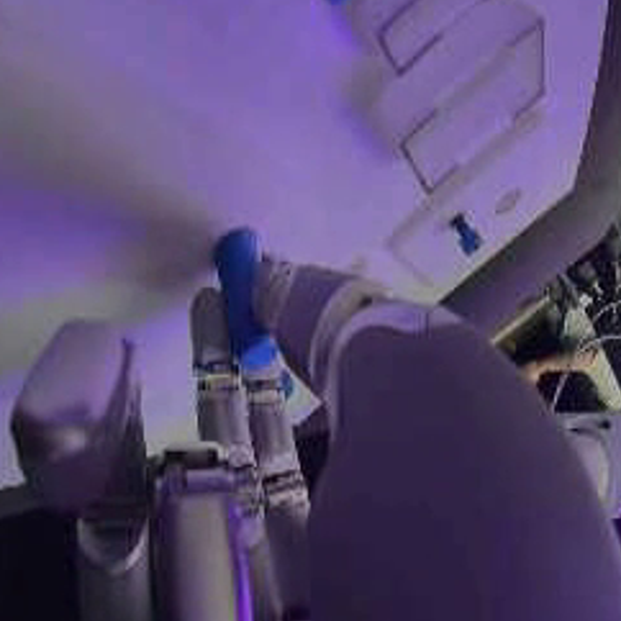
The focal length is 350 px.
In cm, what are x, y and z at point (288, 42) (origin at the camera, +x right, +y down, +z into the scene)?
(-0.7, -6.4, 9.5)

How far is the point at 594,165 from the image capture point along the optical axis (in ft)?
0.87

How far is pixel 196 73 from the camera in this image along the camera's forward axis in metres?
0.09

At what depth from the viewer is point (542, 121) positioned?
174 mm

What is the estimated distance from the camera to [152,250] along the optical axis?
0.12m

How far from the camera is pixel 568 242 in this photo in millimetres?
429

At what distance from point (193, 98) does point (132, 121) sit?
1.8cm

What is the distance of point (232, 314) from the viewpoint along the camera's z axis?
122 mm

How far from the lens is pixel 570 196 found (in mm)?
299

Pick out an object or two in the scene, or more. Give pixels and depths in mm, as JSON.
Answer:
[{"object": "peg", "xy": [239, 278], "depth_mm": 122}]

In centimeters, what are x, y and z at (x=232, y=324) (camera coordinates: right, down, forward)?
(-2.8, 0.3, 12.2)

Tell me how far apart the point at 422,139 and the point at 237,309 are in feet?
0.28

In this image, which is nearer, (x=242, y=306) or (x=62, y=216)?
(x=62, y=216)

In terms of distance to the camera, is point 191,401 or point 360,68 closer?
point 360,68

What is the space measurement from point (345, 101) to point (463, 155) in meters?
0.06

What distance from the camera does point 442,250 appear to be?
24.0 centimetres

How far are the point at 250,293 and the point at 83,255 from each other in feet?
0.19

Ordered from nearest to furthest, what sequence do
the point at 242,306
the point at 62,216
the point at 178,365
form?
1. the point at 62,216
2. the point at 242,306
3. the point at 178,365
